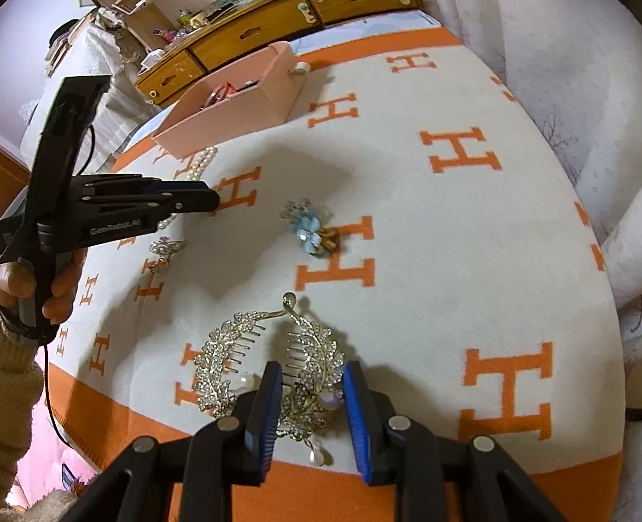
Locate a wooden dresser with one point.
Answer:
(274,27)

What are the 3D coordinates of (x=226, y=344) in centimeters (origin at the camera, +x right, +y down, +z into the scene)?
(-4.7, 4.1, 13.0)

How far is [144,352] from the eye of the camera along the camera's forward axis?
18.9 centimetres

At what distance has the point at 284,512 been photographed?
0.102m

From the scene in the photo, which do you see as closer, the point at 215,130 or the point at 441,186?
the point at 441,186

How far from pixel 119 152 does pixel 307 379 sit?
160.3cm

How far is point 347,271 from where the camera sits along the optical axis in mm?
153

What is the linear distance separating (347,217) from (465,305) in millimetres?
85

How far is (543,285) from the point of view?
4.25 inches

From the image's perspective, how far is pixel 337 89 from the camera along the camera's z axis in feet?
0.808

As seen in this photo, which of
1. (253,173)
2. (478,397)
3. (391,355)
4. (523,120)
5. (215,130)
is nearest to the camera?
(478,397)

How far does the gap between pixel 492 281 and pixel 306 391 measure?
103 millimetres

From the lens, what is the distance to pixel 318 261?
16.3 cm

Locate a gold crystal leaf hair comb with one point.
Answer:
(265,361)

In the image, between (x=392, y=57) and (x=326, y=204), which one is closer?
(x=326, y=204)

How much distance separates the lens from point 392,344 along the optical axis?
4.96 inches

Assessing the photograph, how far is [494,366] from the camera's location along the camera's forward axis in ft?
0.337

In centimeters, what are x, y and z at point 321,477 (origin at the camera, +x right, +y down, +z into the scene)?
(0.1, 10.2, 10.7)

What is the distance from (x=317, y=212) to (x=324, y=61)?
251 mm
